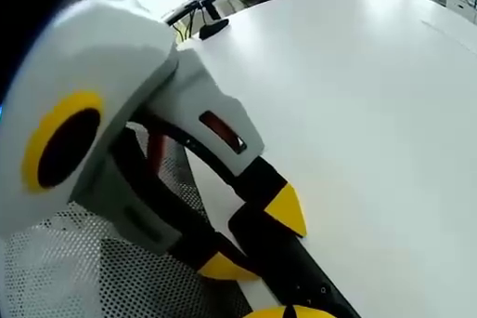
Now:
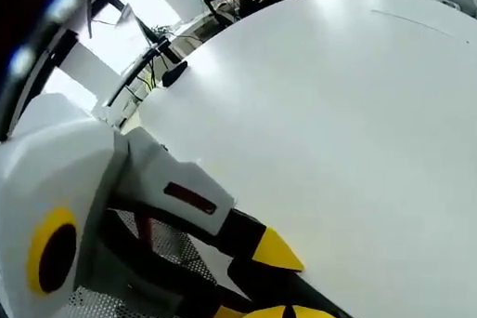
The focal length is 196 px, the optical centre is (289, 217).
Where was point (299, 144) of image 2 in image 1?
[325, 121]
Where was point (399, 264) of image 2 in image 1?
[395, 258]
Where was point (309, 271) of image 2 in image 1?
[309, 239]
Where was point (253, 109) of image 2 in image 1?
[287, 78]
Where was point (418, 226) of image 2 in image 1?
[420, 227]
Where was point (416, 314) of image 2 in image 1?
[399, 311]
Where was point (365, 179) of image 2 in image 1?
[381, 170]
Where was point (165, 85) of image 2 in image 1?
[201, 37]
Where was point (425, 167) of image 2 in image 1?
[438, 176]
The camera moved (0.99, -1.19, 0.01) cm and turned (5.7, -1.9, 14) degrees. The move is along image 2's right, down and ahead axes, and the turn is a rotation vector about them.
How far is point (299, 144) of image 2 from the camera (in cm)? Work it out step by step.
In image 1: (325, 121)
Lens distortion: too large to triangulate
Depth ≈ 17.5 cm
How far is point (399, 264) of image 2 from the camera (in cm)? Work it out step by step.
In image 1: (395, 258)
Lens distortion: too large to triangulate
Depth ≈ 12.4 cm
